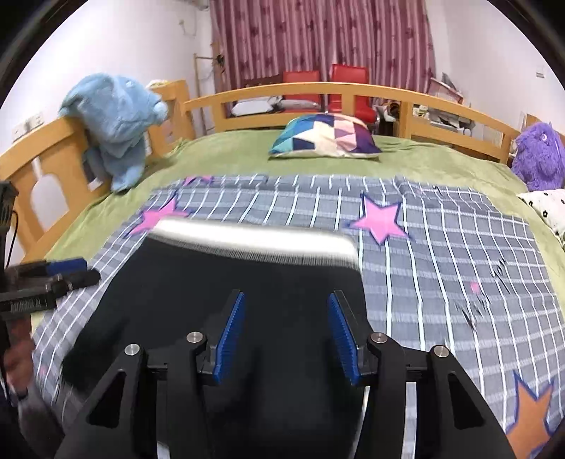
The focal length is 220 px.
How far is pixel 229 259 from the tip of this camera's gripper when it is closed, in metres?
0.14

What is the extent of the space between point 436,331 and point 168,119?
1.38 meters

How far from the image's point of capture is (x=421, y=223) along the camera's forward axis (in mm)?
344

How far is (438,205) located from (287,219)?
0.30 metres

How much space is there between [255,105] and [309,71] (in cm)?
68.6

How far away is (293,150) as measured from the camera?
2.110ft

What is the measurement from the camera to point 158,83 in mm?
1097

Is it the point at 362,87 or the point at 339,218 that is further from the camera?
the point at 362,87

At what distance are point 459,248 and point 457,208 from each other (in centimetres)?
9.6

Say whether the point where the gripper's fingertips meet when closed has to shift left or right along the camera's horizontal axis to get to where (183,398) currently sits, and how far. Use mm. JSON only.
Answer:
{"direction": "left", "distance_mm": 31}

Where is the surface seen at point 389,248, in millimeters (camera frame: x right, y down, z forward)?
(162, 12, 314)

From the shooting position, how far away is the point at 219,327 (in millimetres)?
84

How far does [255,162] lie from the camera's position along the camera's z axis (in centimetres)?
67.3

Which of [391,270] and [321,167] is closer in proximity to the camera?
[391,270]

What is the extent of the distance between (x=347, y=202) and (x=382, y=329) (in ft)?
0.82

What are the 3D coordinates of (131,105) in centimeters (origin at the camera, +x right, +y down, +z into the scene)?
(-53.7, -47.0, 49.8)

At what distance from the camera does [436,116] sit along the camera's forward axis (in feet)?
4.33

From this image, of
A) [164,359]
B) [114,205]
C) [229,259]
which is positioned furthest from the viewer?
[114,205]

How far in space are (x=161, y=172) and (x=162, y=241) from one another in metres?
0.59

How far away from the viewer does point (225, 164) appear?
687 millimetres

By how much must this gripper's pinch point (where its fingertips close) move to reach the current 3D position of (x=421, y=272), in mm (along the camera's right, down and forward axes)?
(194, 10, 141)

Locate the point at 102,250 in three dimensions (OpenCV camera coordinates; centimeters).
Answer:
(-41.8, 2.3, 36.1)

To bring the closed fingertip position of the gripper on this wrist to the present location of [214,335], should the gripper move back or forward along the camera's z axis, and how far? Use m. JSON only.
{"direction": "back", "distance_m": 0.050}

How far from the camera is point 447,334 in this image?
0.621 feet

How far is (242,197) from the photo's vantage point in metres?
0.45

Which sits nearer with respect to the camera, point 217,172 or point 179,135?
point 217,172

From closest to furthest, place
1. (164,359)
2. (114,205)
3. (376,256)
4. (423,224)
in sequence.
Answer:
(164,359) → (376,256) → (423,224) → (114,205)
